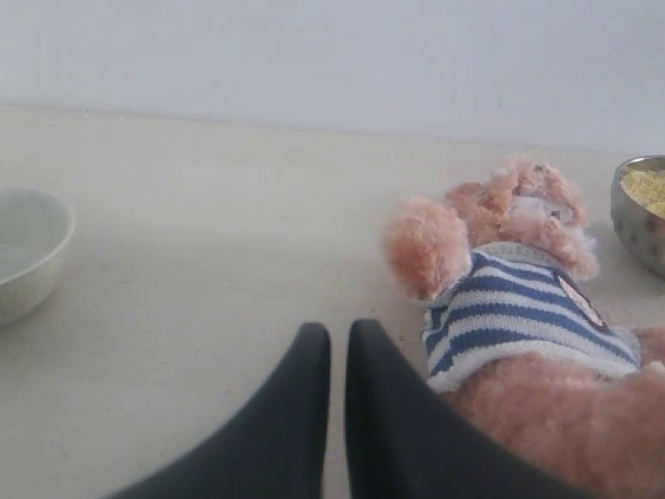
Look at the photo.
**Question:** How far from the camera would you say the point at column 10, row 139 is? Reply in plain English.
**Answer:** I'd say 62.1 cm.

**Question:** Not the pixel distance, the real one: how far is the white bowl at column 6, row 261 from the point at column 514, row 250? Reply in plain English.
**Answer:** approx 35.9 cm

**Question:** How far back from the lens is the point at column 118, row 30? Reply in plain English.
**Answer:** Looks like 64.0 cm.

**Question:** What's the depth to the white bowl at column 6, row 261? Reply in plain English.
**Answer:** About 43.3 cm.

